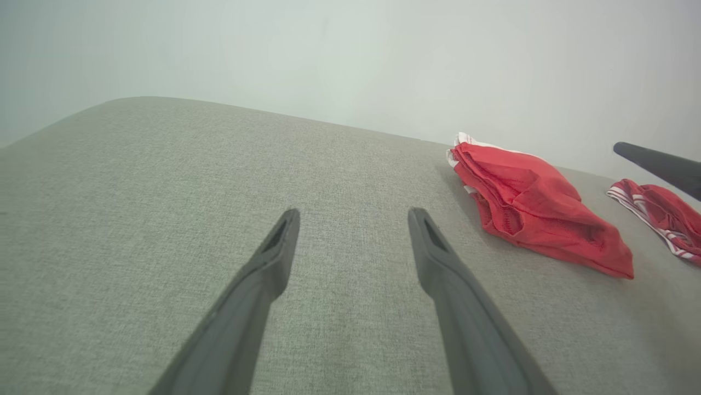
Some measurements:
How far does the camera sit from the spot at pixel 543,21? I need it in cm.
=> The camera is 52.1 centimeters from the spot at pixel 543,21.
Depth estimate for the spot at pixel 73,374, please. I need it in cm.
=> 13.1 centimeters or so.
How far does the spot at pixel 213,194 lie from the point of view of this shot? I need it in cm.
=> It's roughly 24.3 centimeters from the lens.
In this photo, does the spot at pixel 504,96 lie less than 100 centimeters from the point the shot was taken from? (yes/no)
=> yes
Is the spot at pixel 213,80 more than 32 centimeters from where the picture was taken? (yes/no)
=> yes
